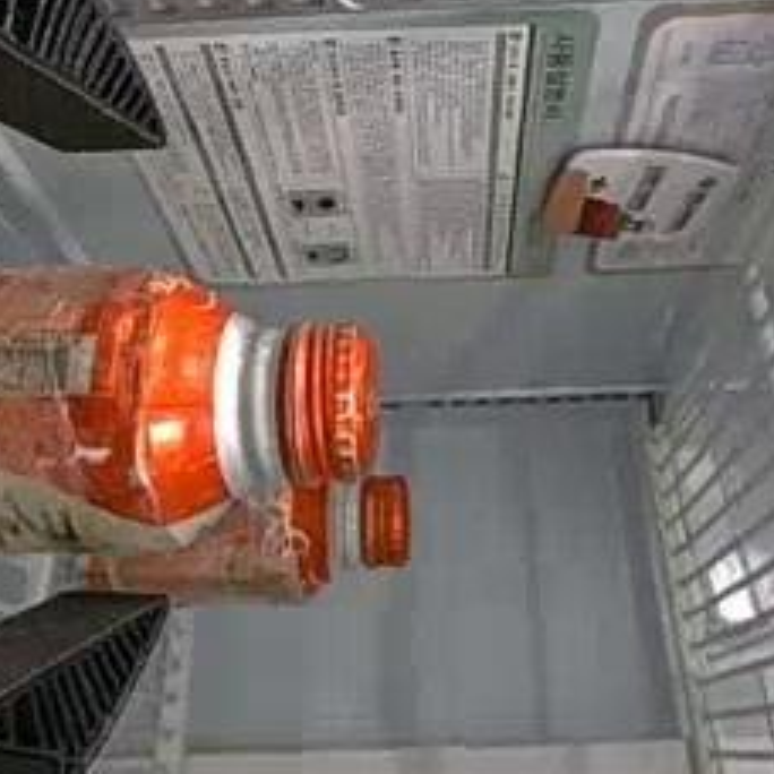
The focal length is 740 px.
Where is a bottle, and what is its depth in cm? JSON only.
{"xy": [66, 405], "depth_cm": 14.1}
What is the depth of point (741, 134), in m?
0.265
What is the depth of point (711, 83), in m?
0.245
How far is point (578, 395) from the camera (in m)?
0.452
